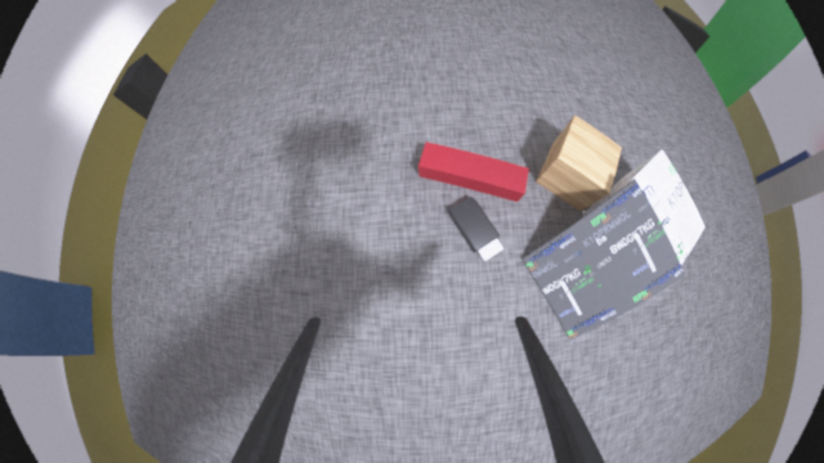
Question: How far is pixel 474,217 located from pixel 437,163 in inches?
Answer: 2.1

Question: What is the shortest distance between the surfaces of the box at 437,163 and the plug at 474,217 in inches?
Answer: 0.3

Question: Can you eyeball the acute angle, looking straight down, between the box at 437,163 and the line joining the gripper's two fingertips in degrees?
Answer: 16

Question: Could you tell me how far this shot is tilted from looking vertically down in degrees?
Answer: 13

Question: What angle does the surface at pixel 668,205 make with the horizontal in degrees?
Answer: 0

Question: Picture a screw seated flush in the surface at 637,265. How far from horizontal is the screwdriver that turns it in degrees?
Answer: 50

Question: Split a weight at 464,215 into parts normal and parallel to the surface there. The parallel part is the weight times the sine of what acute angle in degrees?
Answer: 1

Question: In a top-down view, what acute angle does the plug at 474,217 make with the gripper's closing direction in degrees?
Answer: 59

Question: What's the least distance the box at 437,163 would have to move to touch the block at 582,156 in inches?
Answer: 0.6

